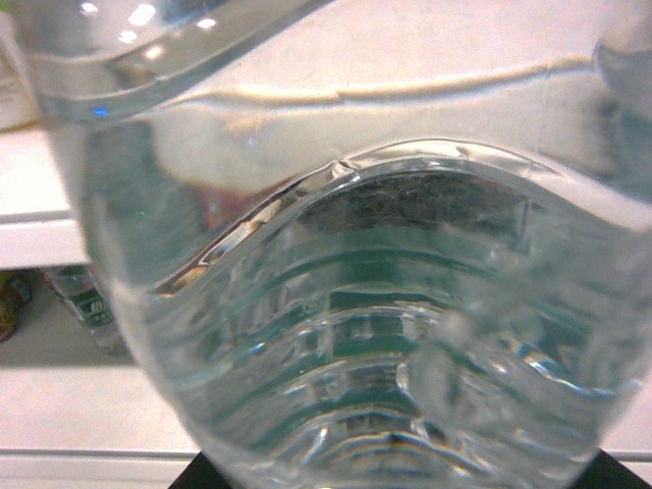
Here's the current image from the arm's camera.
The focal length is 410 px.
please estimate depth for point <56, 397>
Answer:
Approximately 488 mm
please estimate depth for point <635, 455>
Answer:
Approximately 355 mm
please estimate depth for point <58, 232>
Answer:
Approximately 241 mm
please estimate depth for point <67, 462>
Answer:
Approximately 427 mm
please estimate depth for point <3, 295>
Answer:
Approximately 569 mm
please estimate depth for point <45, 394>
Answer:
Approximately 495 mm
